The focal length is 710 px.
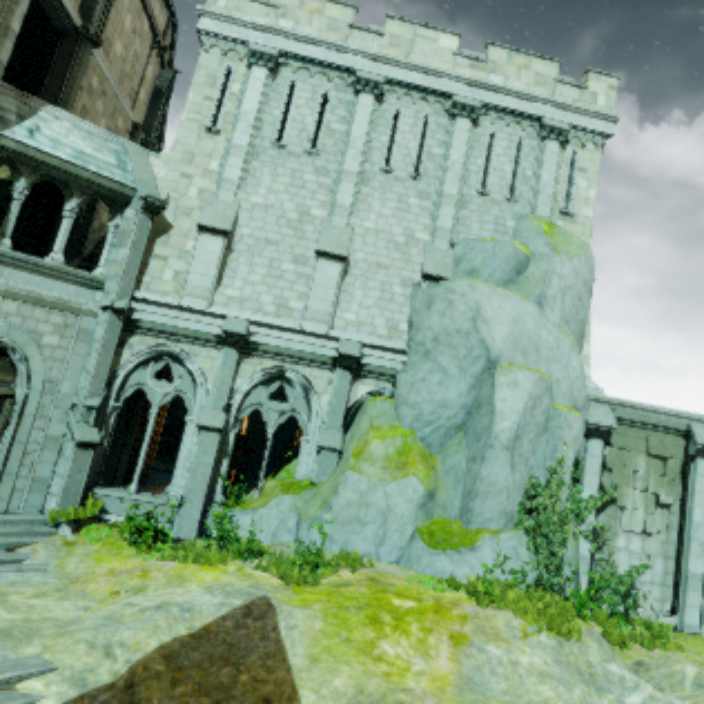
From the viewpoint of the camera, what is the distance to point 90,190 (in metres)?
19.9

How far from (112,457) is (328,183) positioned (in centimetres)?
1053

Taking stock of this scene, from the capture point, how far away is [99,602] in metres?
16.1

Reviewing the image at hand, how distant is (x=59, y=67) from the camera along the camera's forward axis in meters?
22.6

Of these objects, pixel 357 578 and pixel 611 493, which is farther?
pixel 611 493

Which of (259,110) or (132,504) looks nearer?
(132,504)

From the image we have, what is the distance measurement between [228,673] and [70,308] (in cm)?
1072

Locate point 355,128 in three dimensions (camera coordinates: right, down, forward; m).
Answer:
(0.13, -7.08, 21.66)

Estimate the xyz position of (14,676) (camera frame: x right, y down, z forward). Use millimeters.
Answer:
(-4747, 4501, 11923)

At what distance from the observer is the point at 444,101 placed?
22146 millimetres

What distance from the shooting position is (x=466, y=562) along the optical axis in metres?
18.1

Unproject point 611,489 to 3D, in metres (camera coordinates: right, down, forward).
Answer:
(7.77, 3.94, 21.30)

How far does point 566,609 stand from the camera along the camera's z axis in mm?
16490

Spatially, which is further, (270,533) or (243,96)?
(243,96)

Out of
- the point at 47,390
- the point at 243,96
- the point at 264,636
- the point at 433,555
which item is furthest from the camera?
the point at 243,96

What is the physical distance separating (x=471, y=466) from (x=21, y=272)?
40.6 ft

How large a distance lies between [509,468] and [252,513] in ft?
22.9

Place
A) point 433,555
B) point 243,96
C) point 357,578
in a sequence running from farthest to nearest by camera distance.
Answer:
point 243,96 → point 433,555 → point 357,578

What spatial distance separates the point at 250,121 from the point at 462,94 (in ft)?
22.3

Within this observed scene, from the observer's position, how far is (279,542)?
785 inches

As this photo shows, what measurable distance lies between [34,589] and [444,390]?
33.7ft

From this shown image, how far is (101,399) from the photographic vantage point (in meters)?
20.1

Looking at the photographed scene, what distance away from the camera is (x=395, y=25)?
2200 centimetres
